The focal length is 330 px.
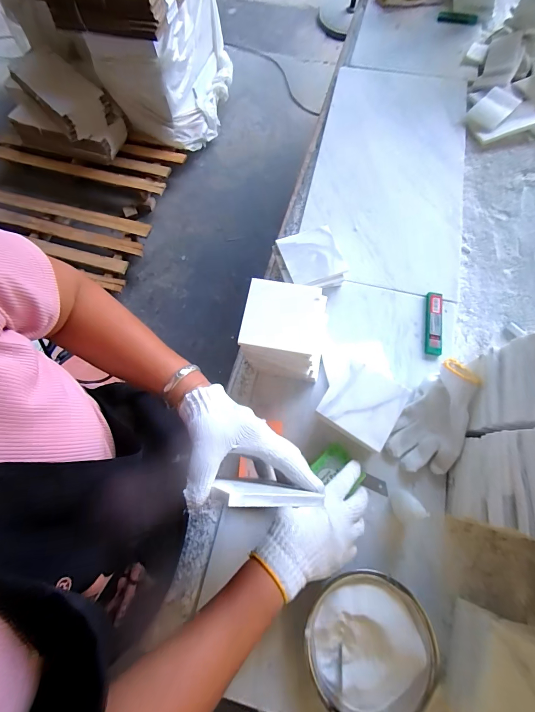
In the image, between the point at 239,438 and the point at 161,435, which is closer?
the point at 239,438

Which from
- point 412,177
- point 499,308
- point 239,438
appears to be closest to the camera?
point 239,438

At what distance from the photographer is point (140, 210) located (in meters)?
1.693

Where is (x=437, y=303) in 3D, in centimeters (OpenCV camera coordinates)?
(29.5, -9.6, 57.8)

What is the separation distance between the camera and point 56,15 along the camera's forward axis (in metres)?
1.229

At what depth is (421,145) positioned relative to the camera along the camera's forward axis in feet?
2.313

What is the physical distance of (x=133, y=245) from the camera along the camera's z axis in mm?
1506

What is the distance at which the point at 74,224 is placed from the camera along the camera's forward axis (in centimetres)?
153.4

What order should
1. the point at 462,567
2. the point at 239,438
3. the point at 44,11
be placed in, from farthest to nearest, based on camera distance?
1. the point at 44,11
2. the point at 462,567
3. the point at 239,438

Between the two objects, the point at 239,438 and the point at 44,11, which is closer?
the point at 239,438

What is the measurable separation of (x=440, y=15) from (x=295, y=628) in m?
1.367

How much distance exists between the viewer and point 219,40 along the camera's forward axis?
1.684m

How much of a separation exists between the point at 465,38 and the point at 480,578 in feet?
3.813

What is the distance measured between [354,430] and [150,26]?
165.5cm

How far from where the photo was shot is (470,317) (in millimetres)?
589

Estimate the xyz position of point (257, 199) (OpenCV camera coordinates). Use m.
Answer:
(-0.057, -0.848, 1.726)

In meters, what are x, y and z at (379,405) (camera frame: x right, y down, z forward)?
(0.155, 0.066, 0.471)

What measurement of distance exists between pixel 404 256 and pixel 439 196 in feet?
0.558

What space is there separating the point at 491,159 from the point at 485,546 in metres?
0.741

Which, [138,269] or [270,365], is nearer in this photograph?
[270,365]

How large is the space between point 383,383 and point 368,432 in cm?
7.8

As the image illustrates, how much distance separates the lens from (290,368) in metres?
0.492

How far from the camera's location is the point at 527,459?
34.0cm
